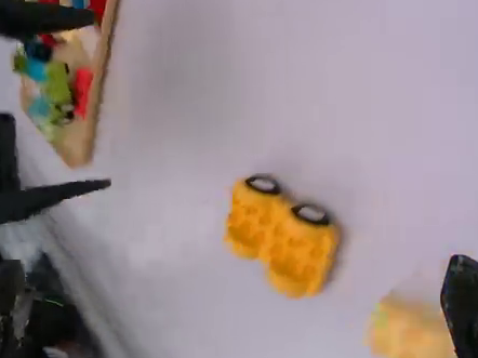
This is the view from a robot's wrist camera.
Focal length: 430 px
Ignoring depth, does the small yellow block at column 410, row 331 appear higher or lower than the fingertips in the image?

The small yellow block at column 410, row 331 is lower in the image.

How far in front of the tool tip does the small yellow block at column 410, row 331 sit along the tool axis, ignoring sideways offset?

That'd be 94 mm.

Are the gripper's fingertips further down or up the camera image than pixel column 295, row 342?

In the camera image, the gripper's fingertips appear further up.

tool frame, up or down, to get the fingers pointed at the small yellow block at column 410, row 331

Move the gripper down.

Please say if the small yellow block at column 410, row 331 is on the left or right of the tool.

The small yellow block at column 410, row 331? right.

